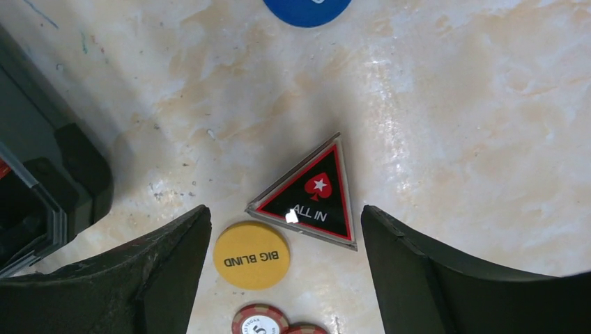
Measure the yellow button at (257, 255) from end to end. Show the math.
Real span ≈ 4.7 cm
Endpoints: (213, 255), (289, 255)
Apparent span = 289 − 213 = 76 px
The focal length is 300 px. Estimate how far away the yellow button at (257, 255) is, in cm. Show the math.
Depth = focal length × real span ÷ apparent span = 300 × 4.7 ÷ 76 = 18.6 cm
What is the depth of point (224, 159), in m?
0.171
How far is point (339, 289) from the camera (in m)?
0.196
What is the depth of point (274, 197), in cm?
17.1
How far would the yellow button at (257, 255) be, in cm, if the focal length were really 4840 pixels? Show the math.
Depth = focal length × real span ÷ apparent span = 4840 × 4.7 ÷ 76 = 299.3 cm
